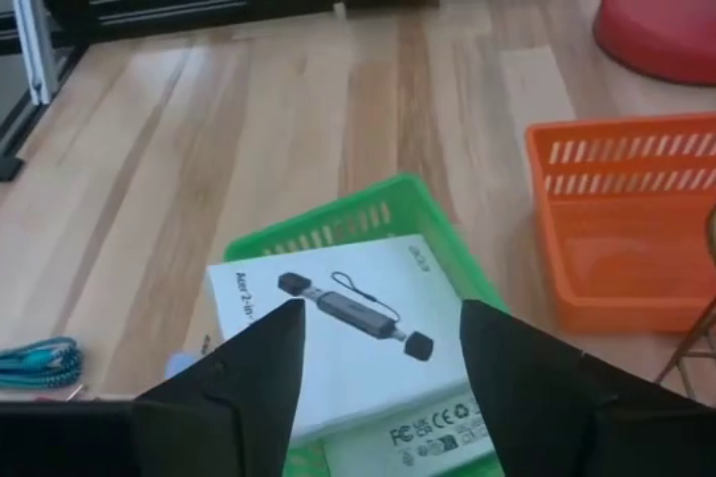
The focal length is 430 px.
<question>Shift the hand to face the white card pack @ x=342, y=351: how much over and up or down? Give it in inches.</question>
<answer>To aim the arm at the white card pack @ x=342, y=351, jog it 0.4 inches to the left and 1.9 inches down.</answer>
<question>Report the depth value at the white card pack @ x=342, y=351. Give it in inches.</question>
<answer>Along the camera's viewing axis, the white card pack @ x=342, y=351 is 6.9 inches out.</answer>
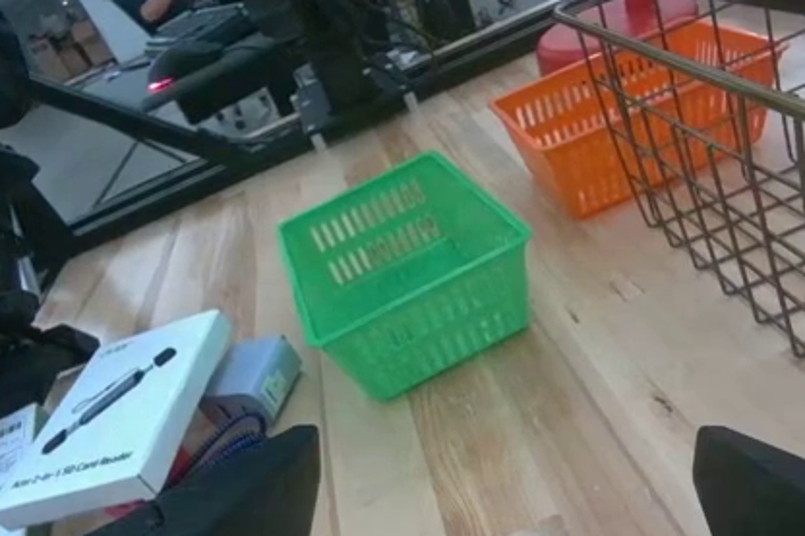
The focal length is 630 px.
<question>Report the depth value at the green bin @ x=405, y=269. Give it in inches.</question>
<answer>Along the camera's viewing axis, the green bin @ x=405, y=269 is 16.2 inches out.</answer>
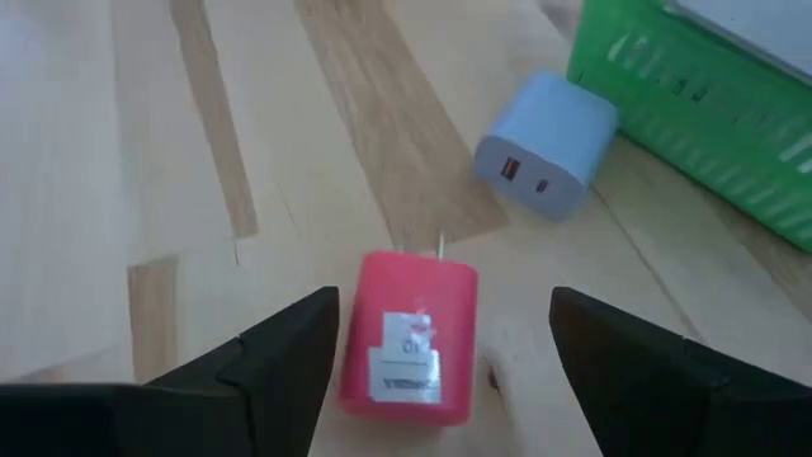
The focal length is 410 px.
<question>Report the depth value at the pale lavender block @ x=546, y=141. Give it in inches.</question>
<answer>Along the camera's viewing axis, the pale lavender block @ x=546, y=141 is 5.8 inches out.</answer>
